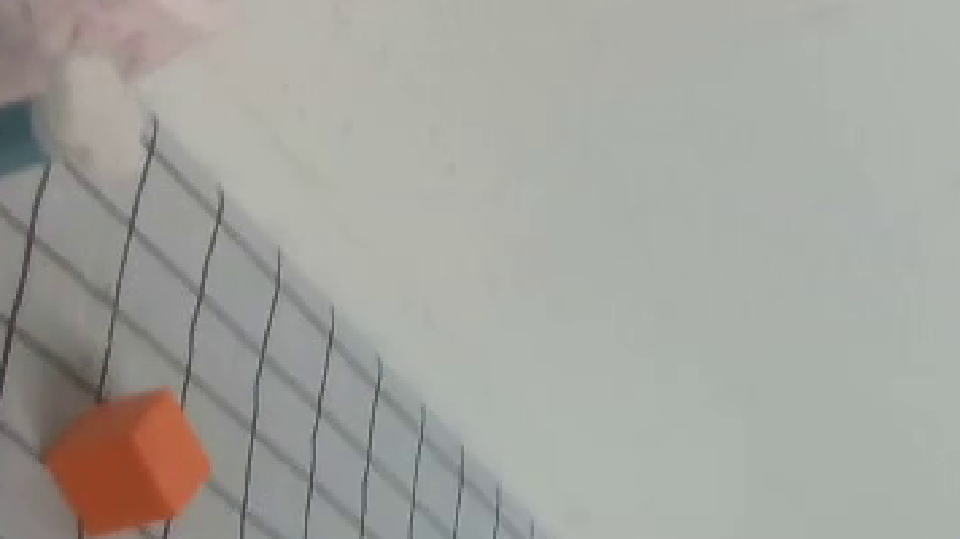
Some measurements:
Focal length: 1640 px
Q: To blur out the orange cube near 128,467 for privacy, which half of the image should I blur, left or right?
[A] left [B] right
A: A
Q: Hit the orange cube near 128,467 from its left side, as seen in the image: would it move toward the picture's middle?
[A] no [B] yes
A: B
